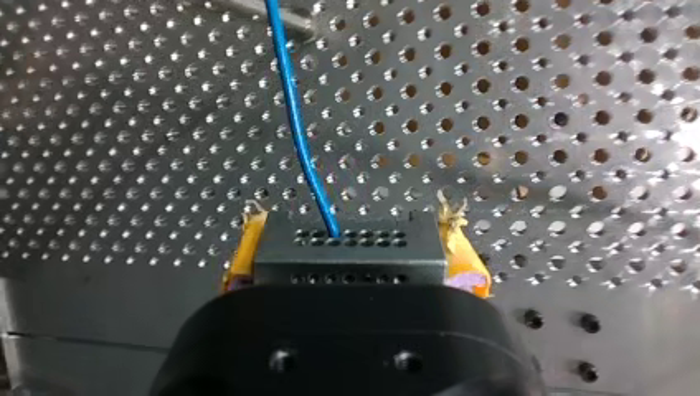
Prompt: How much farther from the camera is the perforated table at (537, 99) than the surface at (453, 238) in m?
Response: 0.147 m

Prompt: depth of the surface at (86, 193)
I need it in m.
Response: 0.366 m

Prompt: Work out how far the surface at (418, 84) is from the camera's viewpoint. I need it in m.
Response: 0.281 m

Prompt: The surface at (218, 236) is how far from the camera in m?
Response: 0.340 m

Prompt: What's the camera depth reading for the surface at (65, 259) in m?
Response: 0.384 m

Prompt: what depth is the surface at (456, 66) at
I need it in m.
Response: 0.273 m

